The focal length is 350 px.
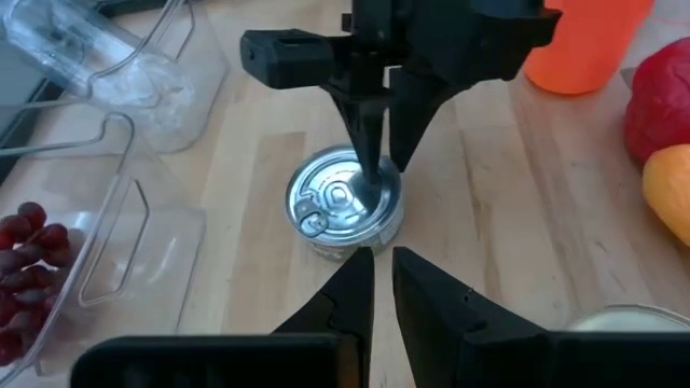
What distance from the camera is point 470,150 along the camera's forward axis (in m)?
0.293

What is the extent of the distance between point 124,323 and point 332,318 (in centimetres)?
27.6

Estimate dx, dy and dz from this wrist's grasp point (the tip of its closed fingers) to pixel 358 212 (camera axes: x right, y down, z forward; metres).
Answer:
(-0.003, -0.008, 0.129)

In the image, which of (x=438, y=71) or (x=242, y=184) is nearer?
(x=438, y=71)

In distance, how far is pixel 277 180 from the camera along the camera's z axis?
1.034 ft

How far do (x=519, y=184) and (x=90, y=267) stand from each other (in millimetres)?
285

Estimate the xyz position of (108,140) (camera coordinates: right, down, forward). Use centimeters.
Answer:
(-26.7, -6.3, 38.6)

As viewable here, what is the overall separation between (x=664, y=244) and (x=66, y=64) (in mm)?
503

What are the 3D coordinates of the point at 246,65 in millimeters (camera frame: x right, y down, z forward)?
(-52, -68, 178)

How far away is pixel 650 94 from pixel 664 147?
1.48 inches

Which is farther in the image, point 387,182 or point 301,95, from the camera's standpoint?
point 301,95

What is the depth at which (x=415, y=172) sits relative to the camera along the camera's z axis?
29.1 centimetres

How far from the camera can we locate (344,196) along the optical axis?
0.810ft

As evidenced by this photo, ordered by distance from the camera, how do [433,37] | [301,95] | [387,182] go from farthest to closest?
[301,95]
[387,182]
[433,37]

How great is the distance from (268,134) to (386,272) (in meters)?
0.185

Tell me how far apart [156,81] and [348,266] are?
316 millimetres

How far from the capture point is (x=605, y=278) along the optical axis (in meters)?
0.221

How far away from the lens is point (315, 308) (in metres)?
0.066

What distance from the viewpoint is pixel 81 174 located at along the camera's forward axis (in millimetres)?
368

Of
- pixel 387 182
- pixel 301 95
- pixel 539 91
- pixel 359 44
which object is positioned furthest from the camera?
pixel 301 95

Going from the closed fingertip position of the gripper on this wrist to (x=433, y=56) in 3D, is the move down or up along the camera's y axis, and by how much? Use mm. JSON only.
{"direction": "up", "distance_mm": 88}

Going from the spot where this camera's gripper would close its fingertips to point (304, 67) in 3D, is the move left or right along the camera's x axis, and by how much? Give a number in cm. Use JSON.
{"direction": "left", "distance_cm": 3.0}

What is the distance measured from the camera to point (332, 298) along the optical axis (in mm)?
71

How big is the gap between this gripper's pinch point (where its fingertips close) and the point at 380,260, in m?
0.150

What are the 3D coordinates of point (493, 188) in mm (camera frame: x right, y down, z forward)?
(113, -7, 270)

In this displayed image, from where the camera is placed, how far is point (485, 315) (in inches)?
2.49

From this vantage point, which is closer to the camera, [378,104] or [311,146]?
[378,104]
